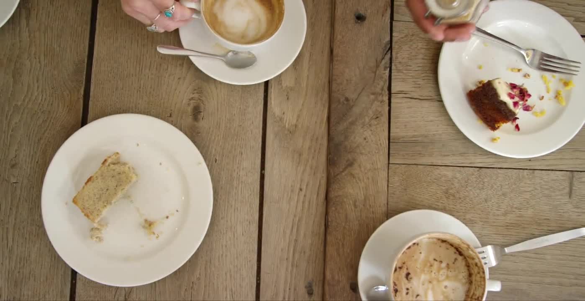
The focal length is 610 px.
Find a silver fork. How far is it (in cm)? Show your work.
Location: (536, 57)
Opposite edges: (473, 32), (577, 72)
Apparent size = sqrt((577 - 473)^2 + (72 - 32)^2) = 111 px
Actual size ≈ 14.5 cm
Depth = focal length * actual size / apparent size = 610 * 14.5 / 111 = 79.7 cm
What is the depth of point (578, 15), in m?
0.815
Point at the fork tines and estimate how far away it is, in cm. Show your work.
Location: (558, 65)
Opposite edges: (539, 61), (579, 69)
Apparent size = sqrt((579 - 539)^2 + (69 - 61)^2) = 41 px
Actual size ≈ 5.3 cm
Depth = focal length * actual size / apparent size = 610 * 5.3 / 41 = 78.9 cm
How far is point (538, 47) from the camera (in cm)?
80.3
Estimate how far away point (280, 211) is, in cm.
77.7
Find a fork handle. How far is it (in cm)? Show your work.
Location: (496, 39)
Opposite edges: (475, 30), (524, 51)
Apparent size = sqrt((524 - 475)^2 + (51 - 30)^2) = 53 px
Actual size ≈ 6.8 cm
Depth = focal length * actual size / apparent size = 610 * 6.8 / 53 = 78.3 cm
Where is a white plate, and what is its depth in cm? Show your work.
Location: (142, 199)
Opposite edges: (84, 275), (174, 128)
Apparent size = sqrt((174 - 84)^2 + (275 - 128)^2) = 172 px
Actual size ≈ 21.2 cm
Depth = focal length * actual size / apparent size = 610 * 21.2 / 172 = 75.2 cm
